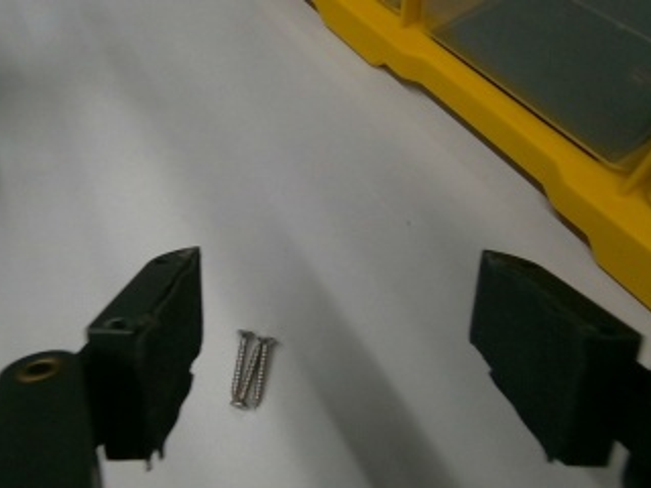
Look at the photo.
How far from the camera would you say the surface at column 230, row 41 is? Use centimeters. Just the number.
26.2

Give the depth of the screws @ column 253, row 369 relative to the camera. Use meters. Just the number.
0.161

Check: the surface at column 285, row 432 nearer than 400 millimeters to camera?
Yes.

